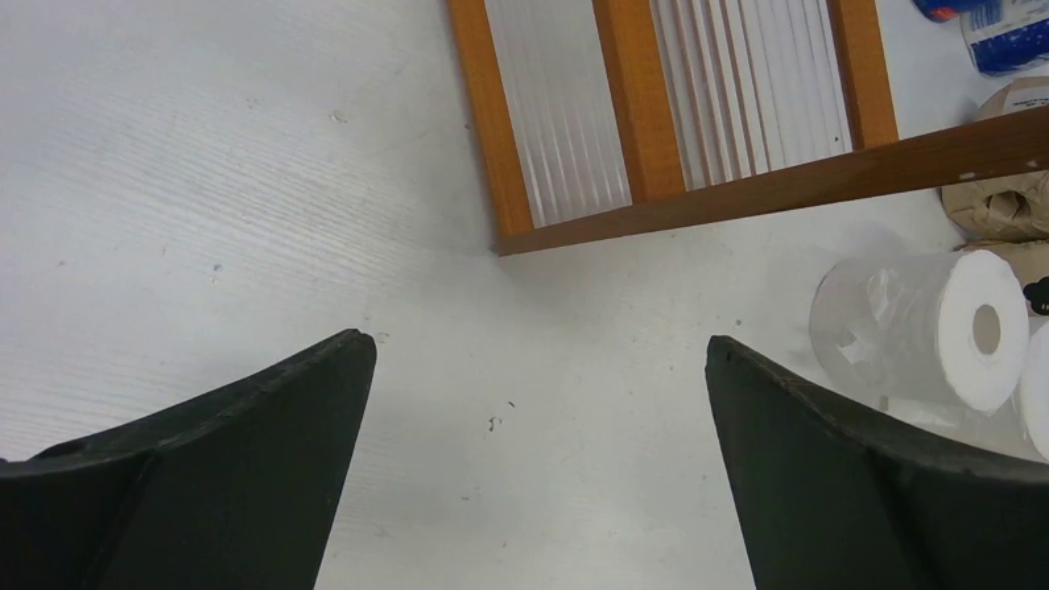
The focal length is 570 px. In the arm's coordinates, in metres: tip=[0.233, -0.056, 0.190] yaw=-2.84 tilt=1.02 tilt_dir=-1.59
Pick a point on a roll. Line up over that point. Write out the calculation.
Roll: at (919, 329)
Where the gripper would land: (395, 328)
Gap right in the picture ~ 0.325 m
Gap up in the picture ~ 0.000 m
Picture right, in the arm's axes = (cos(yaw), sin(yaw)) = (cos(-2.84), sin(-2.84)) = (-0.955, -0.297)
Picture up, in the arm's axes = (-sin(yaw), cos(yaw)) = (0.297, -0.955)
Move = gap right * picture right + gap up * picture up = 0.325 * (-0.955, -0.297) + 0.000 * (0.297, -0.955) = (-0.310, -0.097) m
Goal = tip + move = (0.233, -0.056) + (-0.310, -0.097) = (-0.077, -0.153) m
Distance to move = sqrt((-0.310)**2 + (-0.097)**2) = 0.325 m
Lined up before moving (within 0.02 m)? 0.325 >= 0.02, so no
